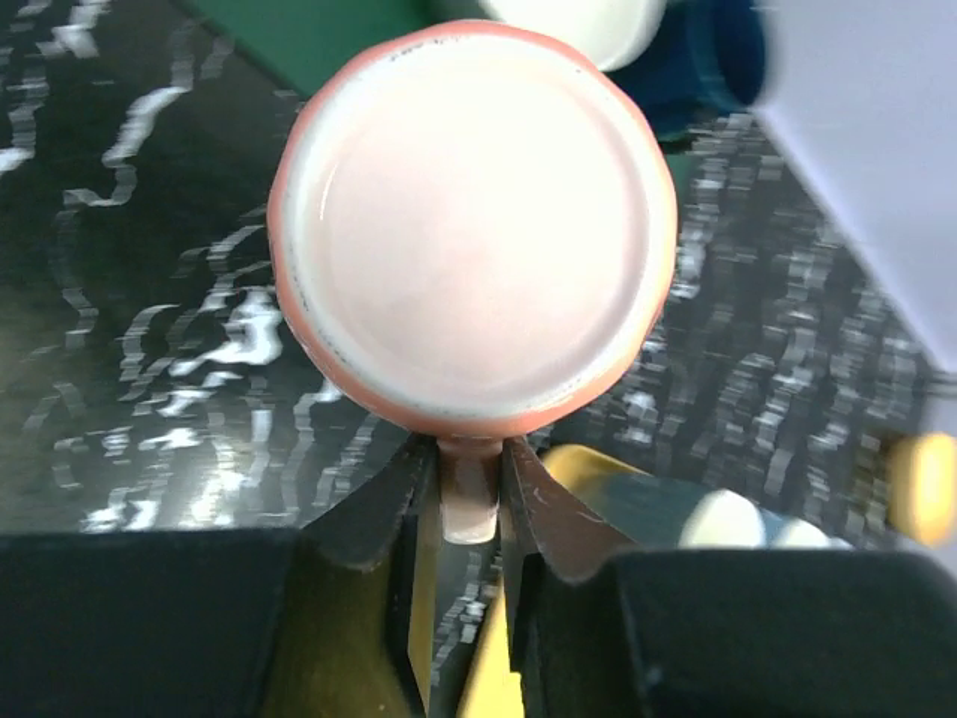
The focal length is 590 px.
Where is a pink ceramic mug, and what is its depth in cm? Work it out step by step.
Position in the image: (473, 213)
Edges: (298, 120), (616, 379)
Span in pixels = √((616 - 298)² + (379 - 120)²) = 410 px
Real span ≈ 7.6 cm
Distance = focal length × real span / span in pixels = 590 × 7.6 / 410 = 10.9 cm
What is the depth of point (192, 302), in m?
0.28
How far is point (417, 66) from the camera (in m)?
0.10
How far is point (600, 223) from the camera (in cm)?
10.8
